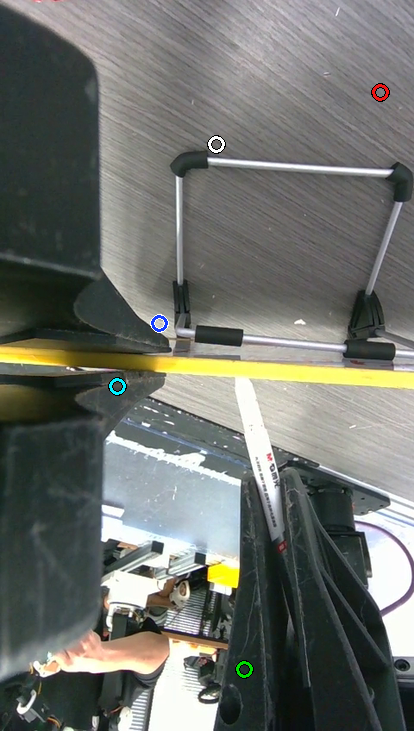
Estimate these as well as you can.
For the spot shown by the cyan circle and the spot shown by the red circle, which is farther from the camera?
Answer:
the spot shown by the red circle
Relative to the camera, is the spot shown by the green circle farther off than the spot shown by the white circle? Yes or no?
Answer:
no
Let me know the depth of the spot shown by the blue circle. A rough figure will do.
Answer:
36 centimetres
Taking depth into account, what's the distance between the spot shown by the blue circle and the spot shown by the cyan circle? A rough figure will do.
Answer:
27 centimetres
